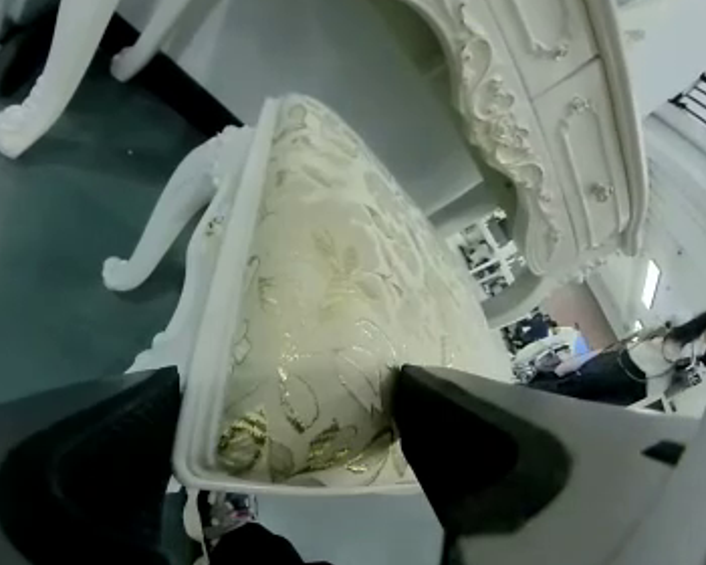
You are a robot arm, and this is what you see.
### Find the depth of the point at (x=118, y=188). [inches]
17.2 inches

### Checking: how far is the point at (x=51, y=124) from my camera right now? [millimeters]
276 millimeters

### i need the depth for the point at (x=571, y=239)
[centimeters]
50.6 centimeters

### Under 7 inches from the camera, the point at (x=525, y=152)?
no

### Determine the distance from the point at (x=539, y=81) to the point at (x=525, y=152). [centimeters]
9.8 centimeters

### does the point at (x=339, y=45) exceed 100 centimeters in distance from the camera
no

